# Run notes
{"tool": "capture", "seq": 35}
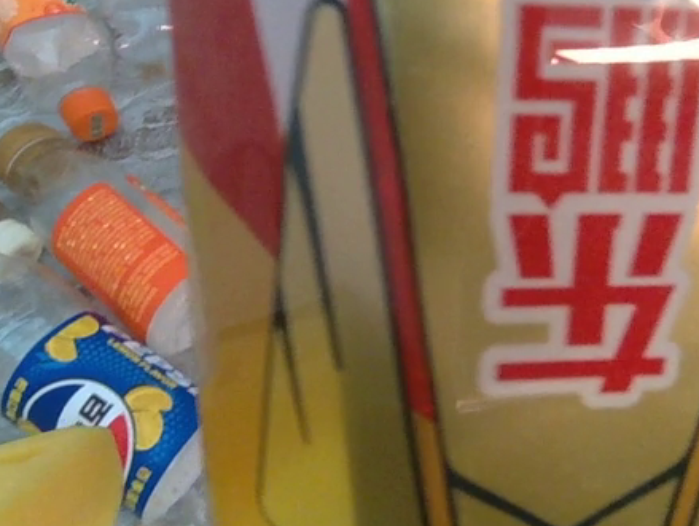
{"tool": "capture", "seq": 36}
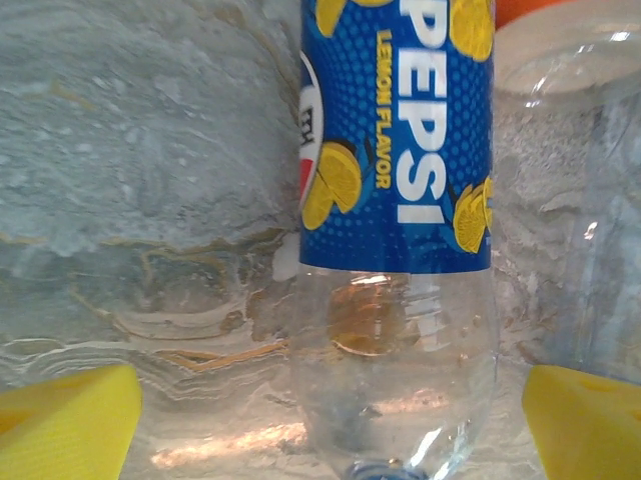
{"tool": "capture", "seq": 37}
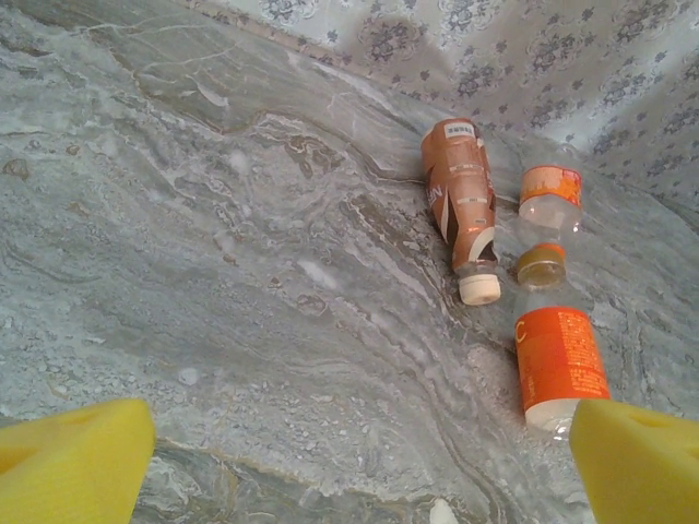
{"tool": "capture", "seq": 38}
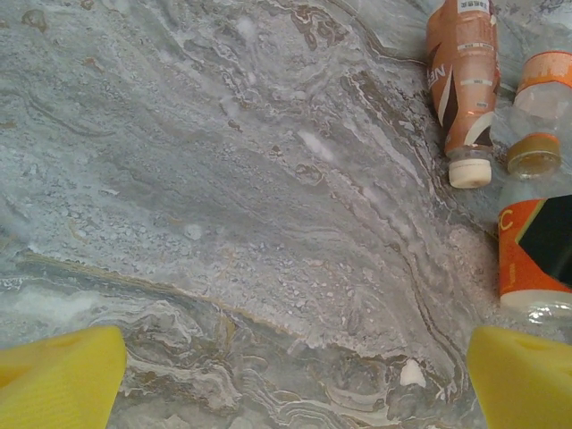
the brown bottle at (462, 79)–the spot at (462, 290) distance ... 17.3 centimetres
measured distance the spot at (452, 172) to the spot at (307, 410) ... 21.8 centimetres
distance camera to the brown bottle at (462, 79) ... 28.8 centimetres
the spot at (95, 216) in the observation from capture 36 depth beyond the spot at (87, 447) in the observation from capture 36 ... 5.7 centimetres
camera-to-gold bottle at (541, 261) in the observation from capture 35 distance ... 5.4 centimetres
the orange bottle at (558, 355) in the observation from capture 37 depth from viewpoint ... 30.6 centimetres
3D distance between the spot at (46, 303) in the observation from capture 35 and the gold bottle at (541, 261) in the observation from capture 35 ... 29.4 centimetres
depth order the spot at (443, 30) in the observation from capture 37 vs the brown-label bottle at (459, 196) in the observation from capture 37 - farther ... The spot at (443, 30) in the observation from capture 37
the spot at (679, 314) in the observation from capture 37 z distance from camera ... 50.3 centimetres
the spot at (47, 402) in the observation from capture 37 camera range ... 21.1 centimetres
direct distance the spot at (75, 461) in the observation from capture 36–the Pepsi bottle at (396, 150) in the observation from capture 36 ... 9.1 centimetres
